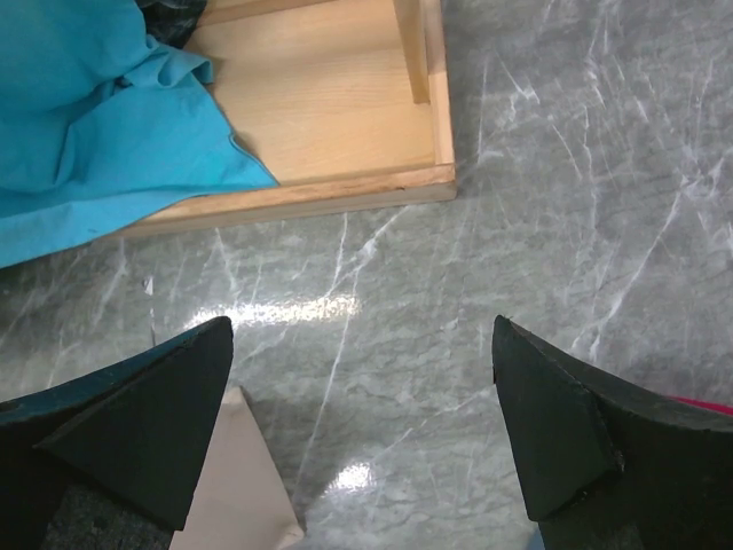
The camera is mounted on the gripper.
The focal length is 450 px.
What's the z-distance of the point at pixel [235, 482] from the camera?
Around 379 millimeters.
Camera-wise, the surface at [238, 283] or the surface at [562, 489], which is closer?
It looks like the surface at [562, 489] is nearer.
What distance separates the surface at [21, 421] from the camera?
66 millimeters from the camera.
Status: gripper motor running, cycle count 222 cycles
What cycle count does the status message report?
222 cycles
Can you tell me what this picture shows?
A dark two-fingered gripper is held above a glossy grey surface, with teal fabric draped over the edge of a wooden tray and a beige piece of material at the lower left.
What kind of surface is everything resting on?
A shiny grey marble-look surface
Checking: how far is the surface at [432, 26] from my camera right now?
That's 377 millimeters.
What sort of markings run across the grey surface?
It has thin, pale, irregular veins like those in marble.
